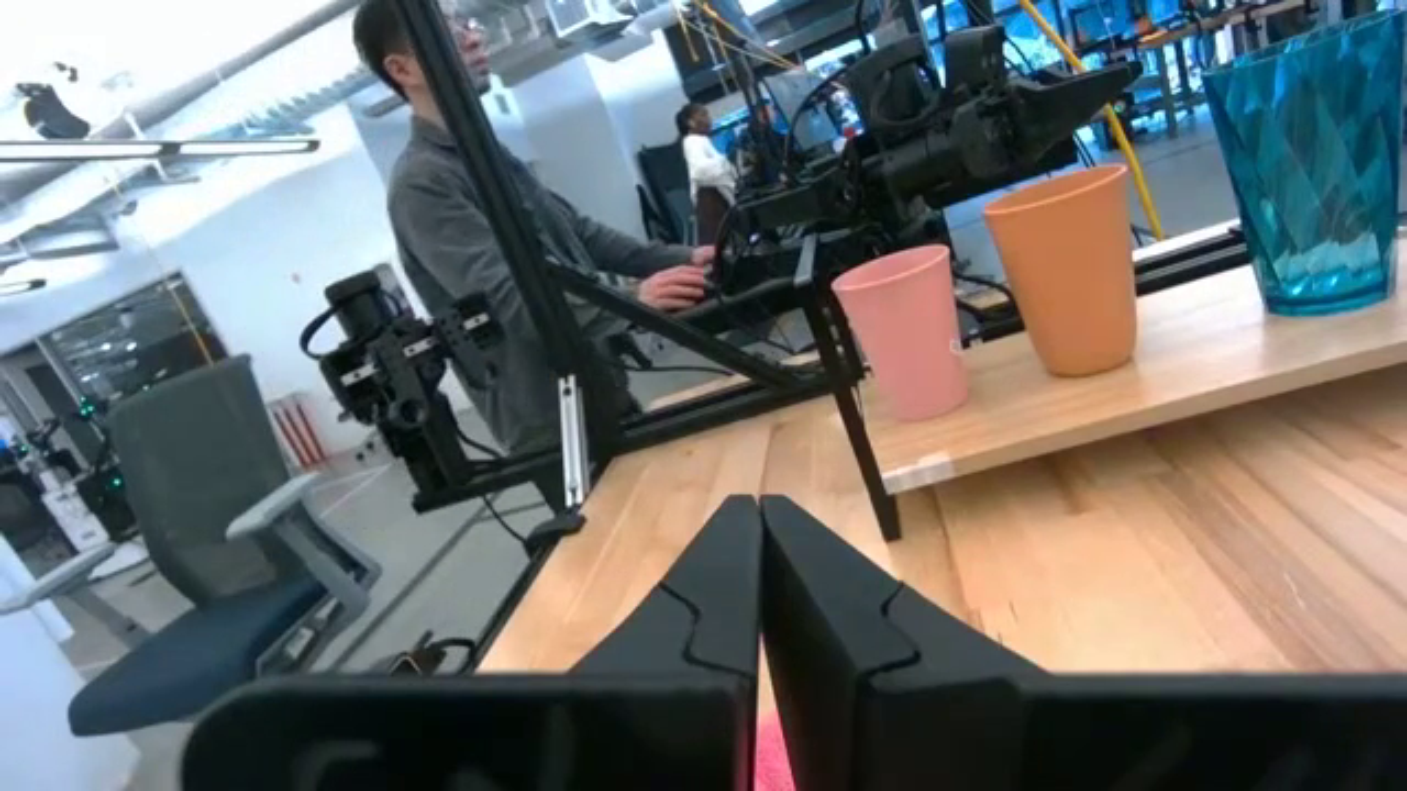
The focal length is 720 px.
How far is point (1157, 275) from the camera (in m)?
0.707
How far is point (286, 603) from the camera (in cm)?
147.0
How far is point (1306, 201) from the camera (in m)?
0.411
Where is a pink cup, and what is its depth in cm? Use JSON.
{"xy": [895, 288], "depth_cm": 46.6}
